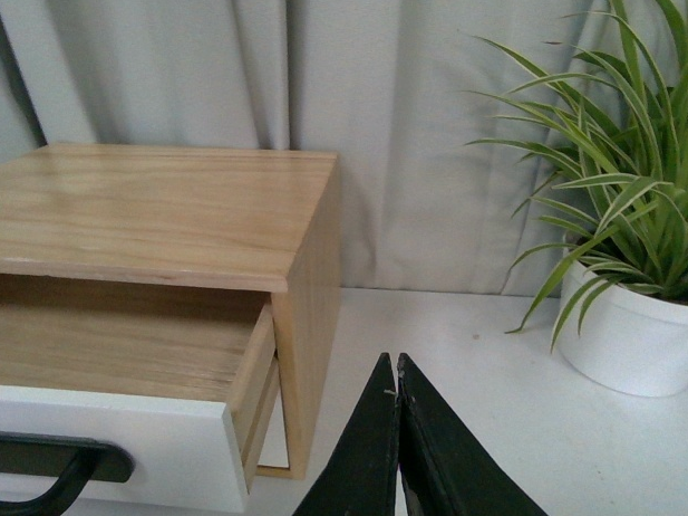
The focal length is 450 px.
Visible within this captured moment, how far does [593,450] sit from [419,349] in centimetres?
20.0

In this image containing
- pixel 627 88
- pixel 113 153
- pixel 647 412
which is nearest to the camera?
pixel 627 88

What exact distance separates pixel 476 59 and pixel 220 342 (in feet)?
1.255

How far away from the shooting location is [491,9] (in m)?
0.445

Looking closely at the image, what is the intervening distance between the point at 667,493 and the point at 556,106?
0.373 meters

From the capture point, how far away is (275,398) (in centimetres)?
30.9

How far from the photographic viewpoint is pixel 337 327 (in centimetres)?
56.3

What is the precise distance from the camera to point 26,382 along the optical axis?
30.7 cm

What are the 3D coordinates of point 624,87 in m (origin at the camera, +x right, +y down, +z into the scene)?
(0.253, -0.153, 0.396)

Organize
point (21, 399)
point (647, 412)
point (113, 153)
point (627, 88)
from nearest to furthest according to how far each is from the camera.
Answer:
point (21, 399) < point (627, 88) < point (647, 412) < point (113, 153)

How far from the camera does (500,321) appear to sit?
57.0 centimetres

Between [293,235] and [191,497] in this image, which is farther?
[293,235]

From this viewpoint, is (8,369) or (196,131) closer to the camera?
(8,369)

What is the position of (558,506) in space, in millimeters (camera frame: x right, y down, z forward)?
(180, 209, 367)

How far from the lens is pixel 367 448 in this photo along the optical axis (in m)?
0.069

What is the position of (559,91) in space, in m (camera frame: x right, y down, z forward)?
(0.213, -0.165, 0.437)

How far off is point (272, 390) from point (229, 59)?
0.346 meters

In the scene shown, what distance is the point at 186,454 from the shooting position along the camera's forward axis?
0.213 m

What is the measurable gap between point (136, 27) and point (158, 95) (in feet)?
0.230

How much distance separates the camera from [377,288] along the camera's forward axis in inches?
24.91

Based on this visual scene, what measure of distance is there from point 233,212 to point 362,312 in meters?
0.280

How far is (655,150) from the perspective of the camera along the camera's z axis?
1.333 ft

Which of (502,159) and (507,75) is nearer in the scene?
(507,75)
